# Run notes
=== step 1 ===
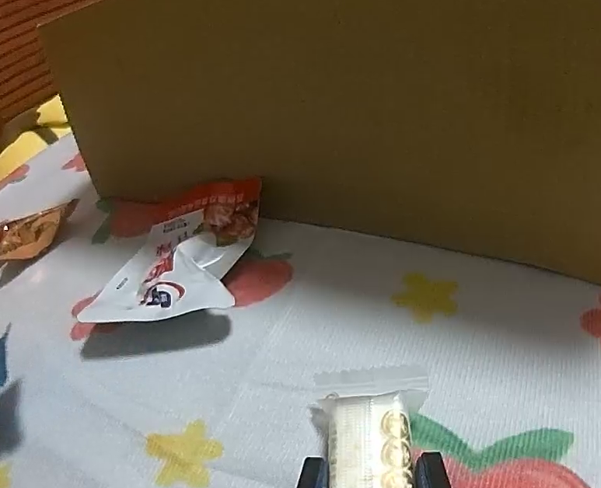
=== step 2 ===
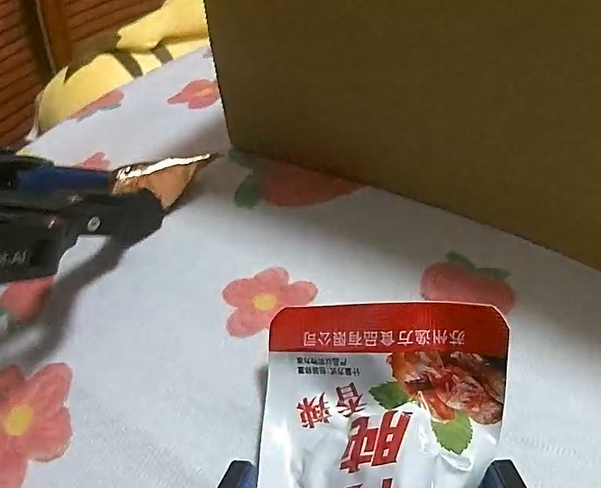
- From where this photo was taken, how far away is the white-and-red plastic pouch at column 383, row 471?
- 9.4 cm.
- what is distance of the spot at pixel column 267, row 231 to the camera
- 19.8 cm.
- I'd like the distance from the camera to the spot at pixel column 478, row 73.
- 14.6 cm.
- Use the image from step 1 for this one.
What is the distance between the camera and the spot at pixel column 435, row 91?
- 15.3 cm.
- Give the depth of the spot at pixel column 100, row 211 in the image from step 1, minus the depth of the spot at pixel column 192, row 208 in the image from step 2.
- 6.2 cm.
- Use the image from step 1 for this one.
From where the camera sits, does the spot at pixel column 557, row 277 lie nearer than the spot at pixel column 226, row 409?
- No.
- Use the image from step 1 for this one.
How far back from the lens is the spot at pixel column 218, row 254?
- 19.5 cm.
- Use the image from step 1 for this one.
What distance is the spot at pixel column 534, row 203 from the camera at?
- 15.8 cm.
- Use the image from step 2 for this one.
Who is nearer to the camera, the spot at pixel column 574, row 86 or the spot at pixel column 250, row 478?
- The spot at pixel column 250, row 478.
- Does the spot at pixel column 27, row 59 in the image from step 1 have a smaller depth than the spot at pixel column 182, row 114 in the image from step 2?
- No.
